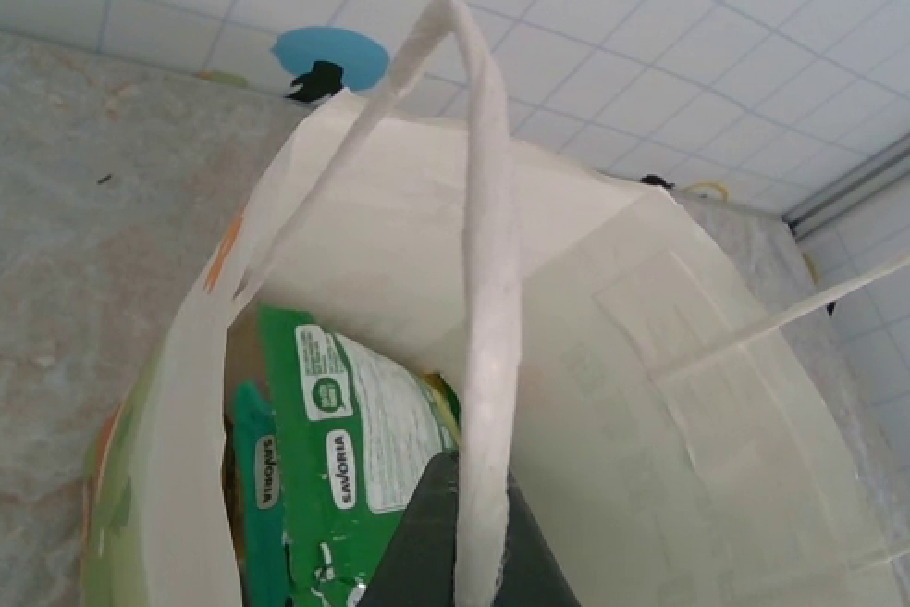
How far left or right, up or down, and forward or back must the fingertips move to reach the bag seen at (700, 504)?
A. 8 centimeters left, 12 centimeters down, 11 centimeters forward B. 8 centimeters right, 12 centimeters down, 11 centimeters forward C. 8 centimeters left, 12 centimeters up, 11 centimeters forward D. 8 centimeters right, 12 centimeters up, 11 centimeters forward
B
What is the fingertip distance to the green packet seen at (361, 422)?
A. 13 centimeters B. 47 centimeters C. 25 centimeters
A
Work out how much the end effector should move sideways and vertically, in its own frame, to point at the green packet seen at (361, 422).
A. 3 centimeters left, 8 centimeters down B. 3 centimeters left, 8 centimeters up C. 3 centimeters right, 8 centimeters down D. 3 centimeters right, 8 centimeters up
A
